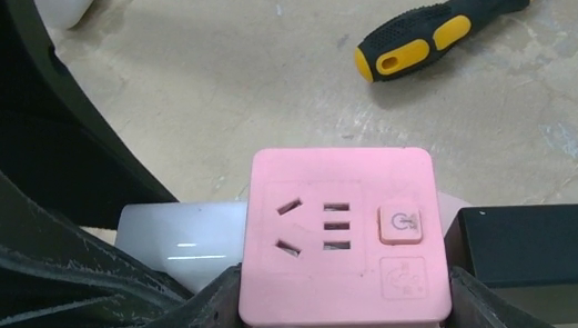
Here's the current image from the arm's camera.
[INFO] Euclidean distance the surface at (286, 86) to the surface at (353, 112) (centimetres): 4.7
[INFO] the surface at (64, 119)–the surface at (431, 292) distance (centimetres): 11.2
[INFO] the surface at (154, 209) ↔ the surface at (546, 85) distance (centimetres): 20.0
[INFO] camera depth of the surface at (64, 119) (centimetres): 14.4
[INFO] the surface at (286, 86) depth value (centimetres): 29.8
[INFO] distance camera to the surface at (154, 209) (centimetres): 16.7
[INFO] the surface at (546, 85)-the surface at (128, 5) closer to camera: surface at (546, 85)
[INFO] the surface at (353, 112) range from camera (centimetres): 27.5
